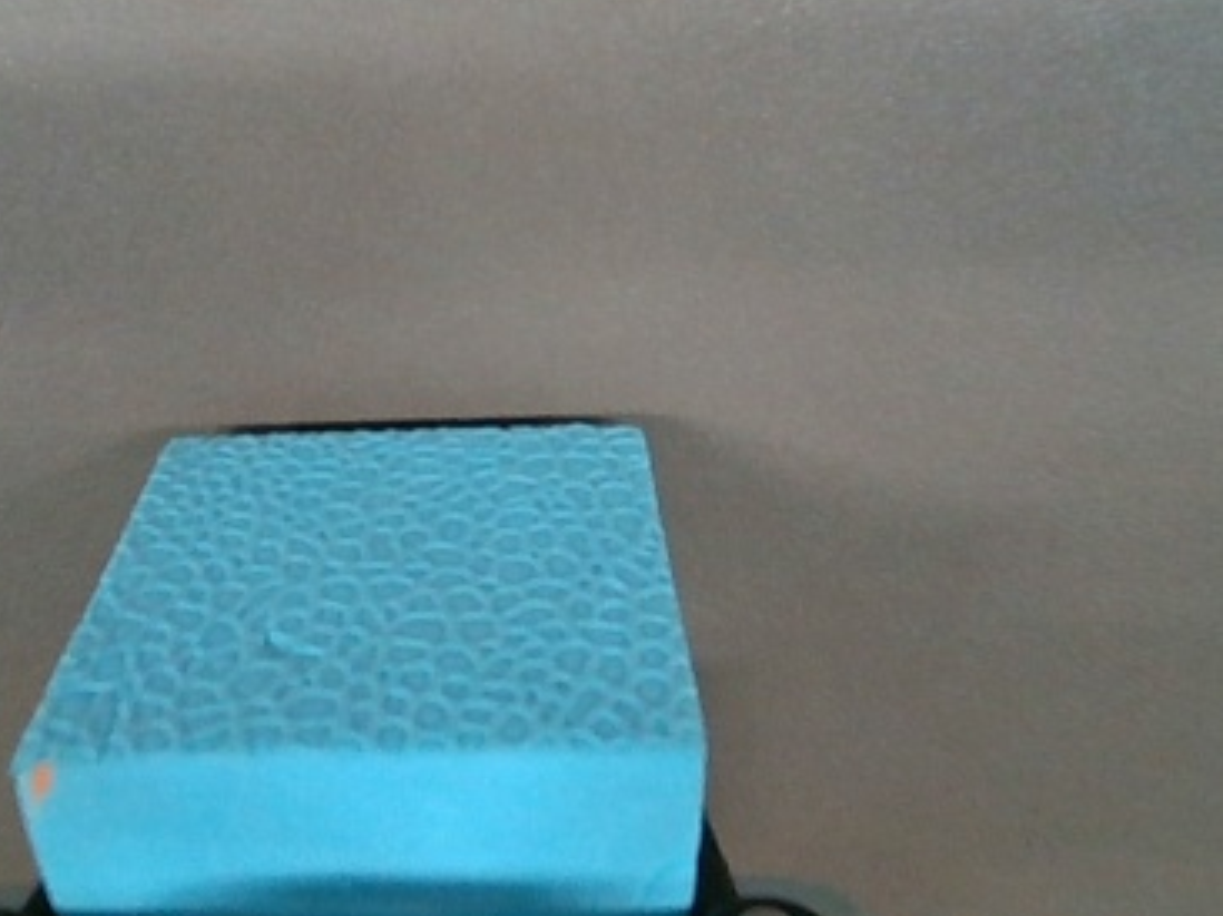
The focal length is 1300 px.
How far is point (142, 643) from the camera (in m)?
0.121
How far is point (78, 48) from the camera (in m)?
0.156
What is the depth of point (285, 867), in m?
0.108
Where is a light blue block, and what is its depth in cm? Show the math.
Location: (362, 760)
Edge pixels: (18, 775), (703, 775)
Span in the image = 703 - 18 = 685 px
True span ≈ 5.7 cm
Distance = focal length * true span / span in the image = 1300 * 5.7 / 685 = 10.8 cm
